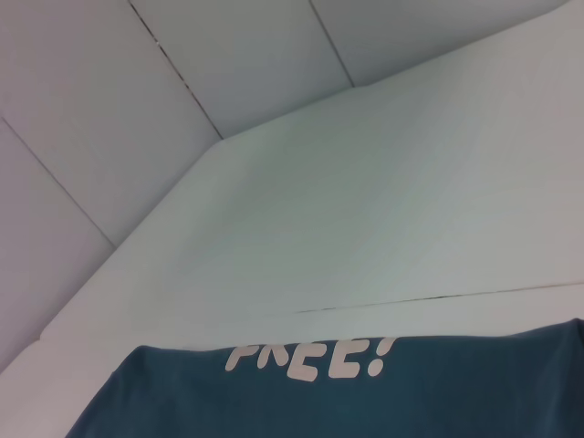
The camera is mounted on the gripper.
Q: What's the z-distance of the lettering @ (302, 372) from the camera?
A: 46 centimeters
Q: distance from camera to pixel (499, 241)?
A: 46 centimeters
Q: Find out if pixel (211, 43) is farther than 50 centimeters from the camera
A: Yes
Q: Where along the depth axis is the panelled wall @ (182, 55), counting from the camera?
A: 115 centimeters
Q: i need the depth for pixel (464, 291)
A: 44 centimeters
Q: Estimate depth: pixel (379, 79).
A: 98 centimeters
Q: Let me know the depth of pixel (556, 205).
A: 46 centimeters
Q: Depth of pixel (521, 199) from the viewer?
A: 49 centimeters
